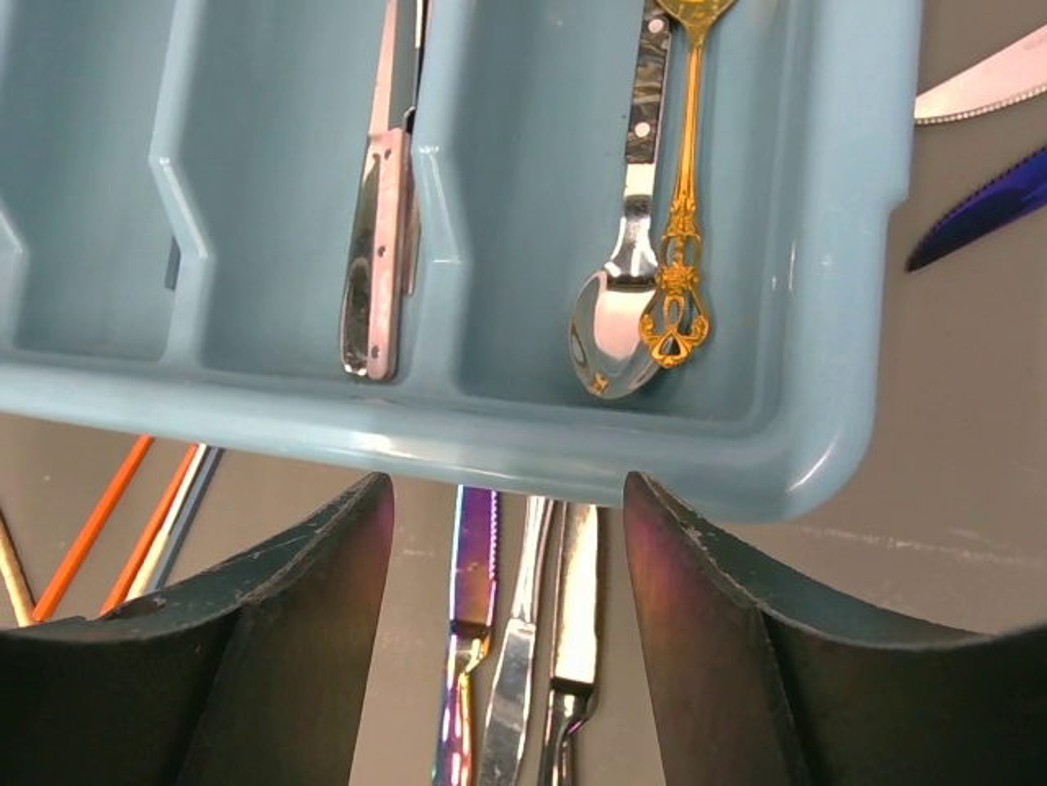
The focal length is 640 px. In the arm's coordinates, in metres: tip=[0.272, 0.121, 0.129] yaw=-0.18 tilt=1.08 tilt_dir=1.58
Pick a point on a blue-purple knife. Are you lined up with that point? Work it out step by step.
Blue-purple knife: at (1011, 195)
Spot straight below the gripper: (543, 489)
Error right in the image ≈ 0.149 m
Error up in the image ≈ 0.104 m
Image right, in the arm's axes = (cos(yaw), sin(yaw)) = (cos(-0.18), sin(-0.18)) = (0.984, -0.179)
Image up, in the arm's axes = (-sin(yaw), cos(yaw)) = (0.179, 0.984)
Move = error right * image right + error up * image up = 0.149 * (0.984, -0.179) + 0.104 * (0.179, 0.984) = (0.165, 0.076) m
Goal = tip + move = (0.272, 0.121) + (0.165, 0.076) = (0.437, 0.197) m
Length of the move = sqrt(0.165^2 + 0.076^2) = 0.182 m
Lined up (within 0.02 m)? 0.182 >= 0.02, so no
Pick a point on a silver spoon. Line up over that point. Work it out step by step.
Silver spoon: at (612, 361)
Spot straight below the gripper: (543, 489)
Error right in the image ≈ 0.008 m
Error up in the image ≈ 0.048 m
Image right, in the arm's axes = (cos(yaw), sin(yaw)) = (cos(-0.18), sin(-0.18)) = (0.984, -0.179)
Image up, in the arm's axes = (-sin(yaw), cos(yaw)) = (0.179, 0.984)
Move = error right * image right + error up * image up = 0.008 * (0.984, -0.179) + 0.048 * (0.179, 0.984) = (0.016, 0.046) m
Goal = tip + move = (0.272, 0.121) + (0.016, 0.046) = (0.288, 0.167) m
Length of the move = sqrt(0.016^2 + 0.046^2) = 0.049 m
Lined up to begin with (within 0.02 m)? 0.049 >= 0.02, so no
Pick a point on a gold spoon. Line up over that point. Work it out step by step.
Gold spoon: at (671, 339)
Spot straight below the gripper: (543, 489)
Error right in the image ≈ 0.029 m
Error up in the image ≈ 0.056 m
Image right, in the arm's axes = (cos(yaw), sin(yaw)) = (cos(-0.18), sin(-0.18)) = (0.984, -0.179)
Image up, in the arm's axes = (-sin(yaw), cos(yaw)) = (0.179, 0.984)
Move = error right * image right + error up * image up = 0.029 * (0.984, -0.179) + 0.056 * (0.179, 0.984) = (0.039, 0.050) m
Goal = tip + move = (0.272, 0.121) + (0.039, 0.050) = (0.311, 0.171) m
Length of the move = sqrt(0.039^2 + 0.050^2) = 0.063 m
Lined up to begin with (within 0.02 m)? 0.063 >= 0.02, so no
